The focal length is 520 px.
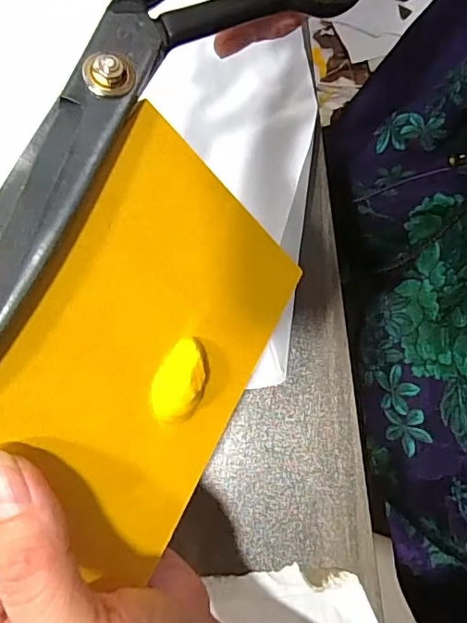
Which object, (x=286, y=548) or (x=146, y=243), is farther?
(x=286, y=548)

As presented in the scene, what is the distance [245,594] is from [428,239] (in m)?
0.25

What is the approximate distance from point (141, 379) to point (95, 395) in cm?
1.7

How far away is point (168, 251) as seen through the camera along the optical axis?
180mm

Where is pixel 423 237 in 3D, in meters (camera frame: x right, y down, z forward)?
(0.131, -0.053, 0.362)

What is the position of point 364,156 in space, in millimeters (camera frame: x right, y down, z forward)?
(88, -105, 345)

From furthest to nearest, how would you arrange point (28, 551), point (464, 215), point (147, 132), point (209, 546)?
point (464, 215) → point (209, 546) → point (147, 132) → point (28, 551)

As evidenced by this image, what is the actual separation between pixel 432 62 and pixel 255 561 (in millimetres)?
316

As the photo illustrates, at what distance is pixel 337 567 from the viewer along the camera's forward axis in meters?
0.28

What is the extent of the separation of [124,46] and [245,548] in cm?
24.2

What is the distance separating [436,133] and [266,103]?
10.2cm

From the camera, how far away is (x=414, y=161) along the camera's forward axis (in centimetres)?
33.4

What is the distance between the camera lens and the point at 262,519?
28.1 cm

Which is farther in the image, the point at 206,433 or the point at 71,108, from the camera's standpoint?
the point at 206,433

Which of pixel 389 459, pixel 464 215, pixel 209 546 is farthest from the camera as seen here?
pixel 389 459

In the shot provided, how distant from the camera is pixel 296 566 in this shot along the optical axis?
0.902ft

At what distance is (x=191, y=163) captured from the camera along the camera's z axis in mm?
182

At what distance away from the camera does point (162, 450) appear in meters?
0.18

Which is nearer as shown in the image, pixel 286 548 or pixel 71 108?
pixel 71 108

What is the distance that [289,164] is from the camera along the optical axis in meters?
0.29

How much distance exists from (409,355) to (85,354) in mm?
269

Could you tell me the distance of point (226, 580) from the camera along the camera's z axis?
27.3 cm

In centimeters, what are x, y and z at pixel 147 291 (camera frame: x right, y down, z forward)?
(-3.0, -0.7, 17.5)
